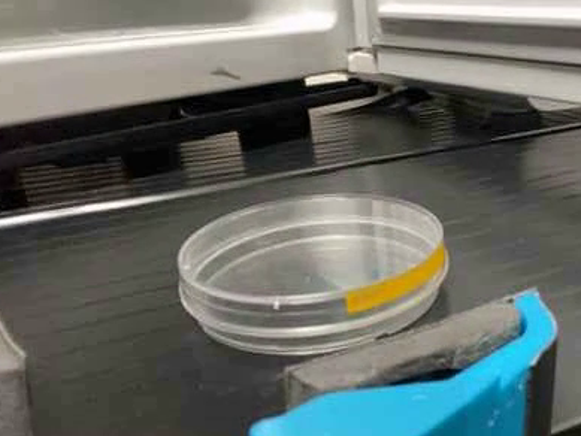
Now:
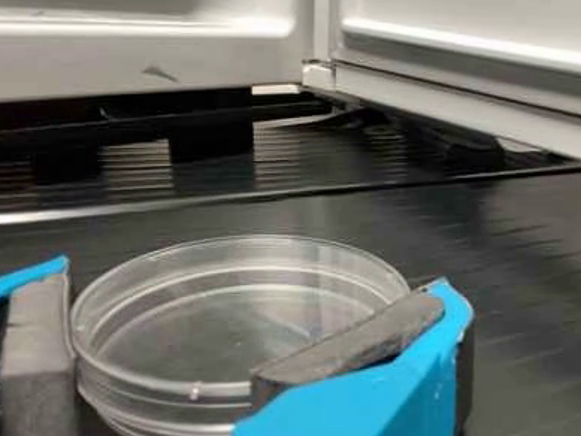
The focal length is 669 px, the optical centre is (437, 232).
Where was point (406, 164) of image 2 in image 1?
[451, 133]
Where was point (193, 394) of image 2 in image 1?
[275, 305]
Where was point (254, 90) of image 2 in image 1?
[307, 81]
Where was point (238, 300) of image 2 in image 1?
[306, 249]
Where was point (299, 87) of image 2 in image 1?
[347, 74]
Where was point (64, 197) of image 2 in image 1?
[158, 186]
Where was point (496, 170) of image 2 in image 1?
[532, 129]
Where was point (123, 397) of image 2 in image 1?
[220, 312]
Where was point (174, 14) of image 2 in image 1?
[232, 20]
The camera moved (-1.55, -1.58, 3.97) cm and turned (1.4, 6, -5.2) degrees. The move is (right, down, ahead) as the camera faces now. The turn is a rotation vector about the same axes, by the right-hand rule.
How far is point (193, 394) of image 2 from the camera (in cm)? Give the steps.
Same point in image 1: (275, 305)
Lens distortion: small
With the camera's turn undone = (275, 305) rotated by (-1.4, -6, 5.2) degrees = (191, 305)
Shift in y = 305 - 394 = -89 px
Pixels from centre = 305 - 232 = 73 px
Depth = (focal length * move down - pixels from centre * move ahead) / shift = (669 * (-1.58) - 73 * 3.97) / (-89) = (-1057.02 - 289.81) / (-89) = -1346.83 / (-89) = 15.1 cm
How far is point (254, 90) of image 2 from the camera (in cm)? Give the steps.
Same point in image 1: (307, 81)
Lens distortion: small
With the camera's turn undone = (307, 81) rotated by (-1.4, -6, 5.2) degrees = (247, 80)
Shift in y = 80 - 90 = -10 px
Pixels from centre = 80 - 232 = -152 px
Depth = (focal length * move down - pixels from centre * move ahead) / shift = (669 * (-1.58) - (-152) * 3.97) / (-10) = (-1057.02 - (-603.44)) / (-10) = -453.58 / (-10) = 45.4 cm
